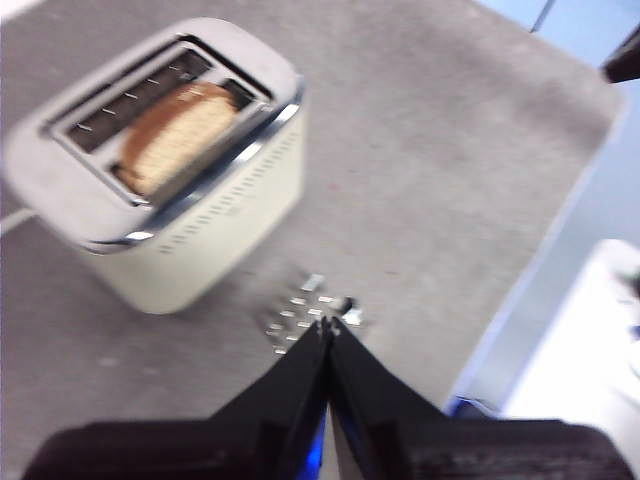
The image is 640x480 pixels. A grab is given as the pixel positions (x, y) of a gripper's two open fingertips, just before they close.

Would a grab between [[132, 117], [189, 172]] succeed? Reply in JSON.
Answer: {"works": true}

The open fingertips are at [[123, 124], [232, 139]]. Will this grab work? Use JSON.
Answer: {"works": true}

